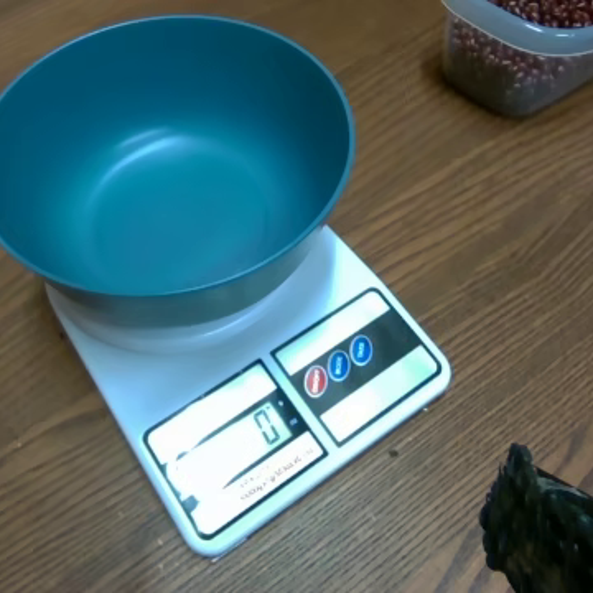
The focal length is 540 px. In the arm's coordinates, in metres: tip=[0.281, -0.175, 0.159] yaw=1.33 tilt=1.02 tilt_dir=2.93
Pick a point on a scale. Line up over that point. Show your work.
Scale: at (252, 396)
Going straight down, the gripper lands at: (258, 574)
Gap right in the picture ≈ -0.002 m
Gap up in the picture ≈ 0.075 m
Picture right, in the arm's axes = (cos(yaw), sin(yaw)) = (cos(1.33), sin(1.33)) = (0.238, 0.971)
Picture up, in the arm's axes = (-sin(yaw), cos(yaw)) = (-0.971, 0.238)
Move = gap right · picture right + gap up · picture up = -0.002 · (0.238, 0.971) + 0.075 · (-0.971, 0.238) = (-0.073, 0.016) m
Goal = tip + move = (0.281, -0.175) + (-0.073, 0.016) = (0.208, -0.159) m
Distance to move = √((-0.073)² + 0.016²) = 0.075 m
Already lined up (within 0.02 m)? 0.075 ≥ 0.02, so no
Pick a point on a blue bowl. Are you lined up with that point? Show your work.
Blue bowl: at (165, 150)
Going straight down, the gripper lands at: (258, 574)
Gap right in the picture ≈ -0.053 m
Gap up in the picture ≈ 0.216 m
Picture right, in the arm's axes = (cos(yaw), sin(yaw)) = (cos(1.33), sin(1.33)) = (0.238, 0.971)
Picture up, in the arm's axes = (-sin(yaw), cos(yaw)) = (-0.971, 0.238)
Move = gap right · picture right + gap up · picture up = -0.053 · (0.238, 0.971) + 0.216 · (-0.971, 0.238) = (-0.222, 0.000) m
Goal = tip + move = (0.281, -0.175) + (-0.222, 0.000) = (0.059, -0.175) m
Distance to move = √((-0.222)² + 0.000²) = 0.222 m
Lined up (within 0.02 m)? 0.222 ≥ 0.02, so no
